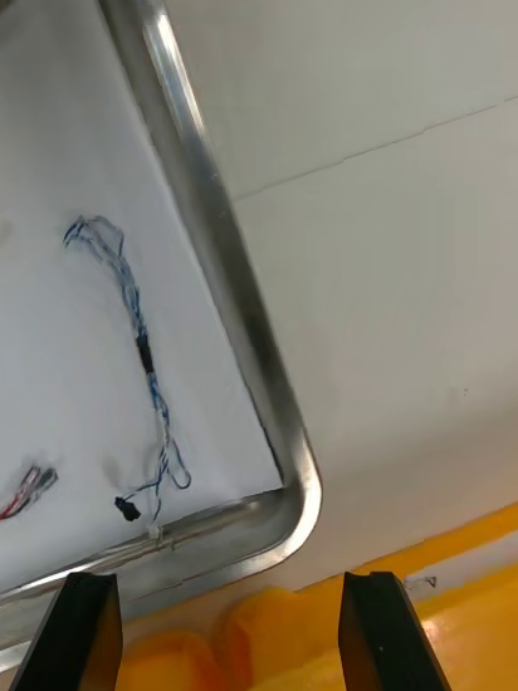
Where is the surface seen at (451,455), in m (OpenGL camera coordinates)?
(0.111, -0.064, -0.291)

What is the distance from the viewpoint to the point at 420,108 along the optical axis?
0.833 feet

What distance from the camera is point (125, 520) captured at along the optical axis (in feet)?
0.851

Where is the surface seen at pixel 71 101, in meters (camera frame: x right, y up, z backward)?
(-0.086, 0.112, -0.222)

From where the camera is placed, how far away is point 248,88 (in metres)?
0.237

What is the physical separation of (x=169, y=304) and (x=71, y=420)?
3.03 inches

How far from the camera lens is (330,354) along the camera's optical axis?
0.268m

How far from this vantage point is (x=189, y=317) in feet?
0.811

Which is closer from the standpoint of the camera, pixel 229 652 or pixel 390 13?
pixel 390 13

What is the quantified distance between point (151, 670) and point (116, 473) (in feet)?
0.349

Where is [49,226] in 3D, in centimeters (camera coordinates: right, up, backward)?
(-9.9, 5.6, -22.9)

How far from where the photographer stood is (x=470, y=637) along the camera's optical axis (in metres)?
0.312

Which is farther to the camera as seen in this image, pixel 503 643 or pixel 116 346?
pixel 503 643

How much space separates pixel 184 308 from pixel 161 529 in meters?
0.120

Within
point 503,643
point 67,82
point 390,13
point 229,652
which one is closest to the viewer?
point 67,82

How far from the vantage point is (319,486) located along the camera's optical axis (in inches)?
9.63

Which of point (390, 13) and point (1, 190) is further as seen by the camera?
point (390, 13)

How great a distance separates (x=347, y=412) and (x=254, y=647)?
5.15 inches

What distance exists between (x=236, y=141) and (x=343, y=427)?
0.160 meters

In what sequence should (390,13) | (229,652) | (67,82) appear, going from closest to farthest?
(67,82), (390,13), (229,652)

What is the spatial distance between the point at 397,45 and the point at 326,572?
285 millimetres

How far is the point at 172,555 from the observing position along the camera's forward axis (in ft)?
0.838

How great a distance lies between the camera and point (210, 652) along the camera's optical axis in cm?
27.9
